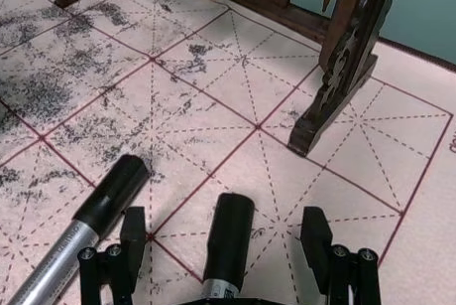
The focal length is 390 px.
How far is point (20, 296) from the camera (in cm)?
17.0
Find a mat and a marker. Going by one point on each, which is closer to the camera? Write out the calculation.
Mat: at (388, 156), depth ≈ 24.6 cm
Marker: at (223, 254), depth ≈ 18.4 cm
Comparison: 18.4 < 24.6
Closer: marker
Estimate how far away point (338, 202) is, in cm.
22.4
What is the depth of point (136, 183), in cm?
21.6
